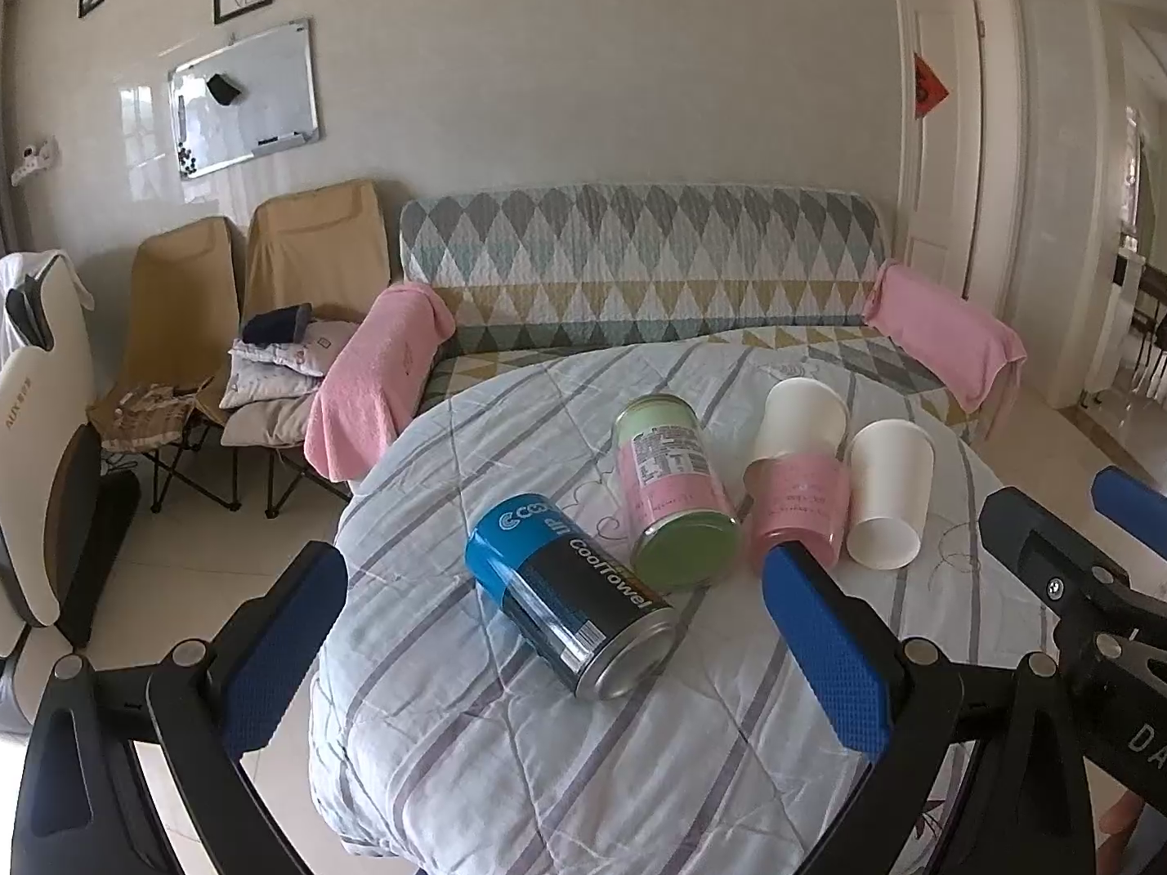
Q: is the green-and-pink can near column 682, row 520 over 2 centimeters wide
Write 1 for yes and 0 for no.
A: 1
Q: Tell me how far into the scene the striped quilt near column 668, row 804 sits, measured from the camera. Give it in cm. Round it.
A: 17 centimeters
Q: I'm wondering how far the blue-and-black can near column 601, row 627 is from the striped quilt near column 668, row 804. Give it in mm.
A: 95 millimeters
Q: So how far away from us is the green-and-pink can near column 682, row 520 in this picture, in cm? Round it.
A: 25 centimeters
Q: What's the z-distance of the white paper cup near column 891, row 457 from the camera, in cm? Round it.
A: 28 centimeters
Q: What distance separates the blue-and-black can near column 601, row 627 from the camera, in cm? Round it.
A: 20 centimeters
